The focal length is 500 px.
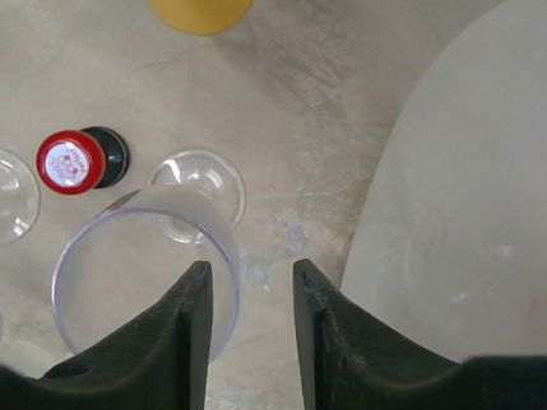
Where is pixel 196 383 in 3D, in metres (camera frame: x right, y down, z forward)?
(-0.016, 0.037, 0.103)

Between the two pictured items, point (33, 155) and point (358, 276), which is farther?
point (33, 155)

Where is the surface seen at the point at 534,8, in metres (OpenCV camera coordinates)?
(0.098, -0.074, 0.192)

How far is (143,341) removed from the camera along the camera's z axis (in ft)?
0.280

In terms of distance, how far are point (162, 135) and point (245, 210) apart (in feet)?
0.252

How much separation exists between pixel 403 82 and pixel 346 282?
143 millimetres

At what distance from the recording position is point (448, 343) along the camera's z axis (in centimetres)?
18.2

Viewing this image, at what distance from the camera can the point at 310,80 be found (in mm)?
343

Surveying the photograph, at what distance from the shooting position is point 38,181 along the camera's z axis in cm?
33.5

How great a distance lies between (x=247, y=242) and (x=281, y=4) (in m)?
0.163

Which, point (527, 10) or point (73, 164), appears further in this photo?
point (73, 164)

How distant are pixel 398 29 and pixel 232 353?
0.256m

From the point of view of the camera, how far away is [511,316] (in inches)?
5.94

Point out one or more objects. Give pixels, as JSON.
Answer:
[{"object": "clear wine glass", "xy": [147, 266]}]

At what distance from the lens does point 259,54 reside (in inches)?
13.26

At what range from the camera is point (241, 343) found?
0.365 metres

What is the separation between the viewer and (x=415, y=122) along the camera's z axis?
0.948 ft

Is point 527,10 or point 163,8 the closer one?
point 527,10
